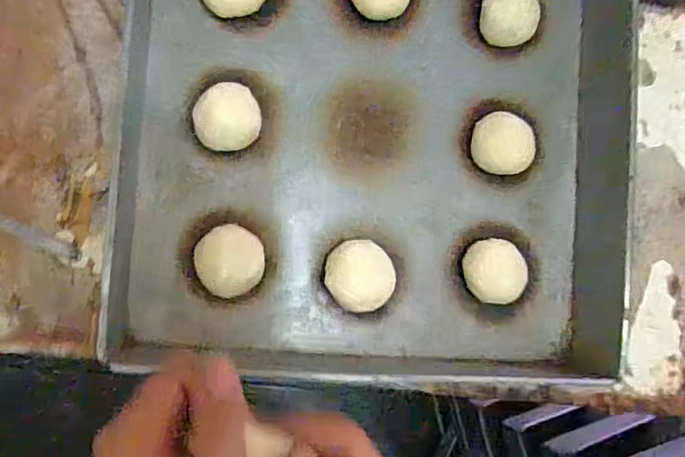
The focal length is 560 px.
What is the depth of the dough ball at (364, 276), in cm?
46.8
